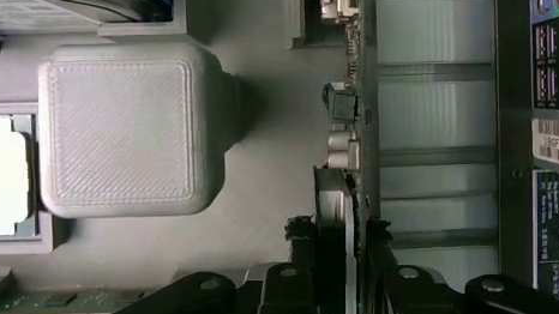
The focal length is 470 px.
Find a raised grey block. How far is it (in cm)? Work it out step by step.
Position in the image: (128, 121)
Edge pixels: (133, 42), (142, 216)
Size in pixels = √((142 - 133)² + (216 - 42)²) = 174 px
True size ≈ 2.8 cm
Depth = focal length · true size / size in pixels = 470 · 2.8 / 174 = 7.6 cm
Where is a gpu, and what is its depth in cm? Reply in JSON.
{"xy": [354, 116], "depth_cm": 14.8}
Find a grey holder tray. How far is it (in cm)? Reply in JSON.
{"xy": [260, 44], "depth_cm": 21.6}
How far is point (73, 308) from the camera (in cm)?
19.4
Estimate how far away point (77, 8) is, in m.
0.145
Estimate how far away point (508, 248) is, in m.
0.210
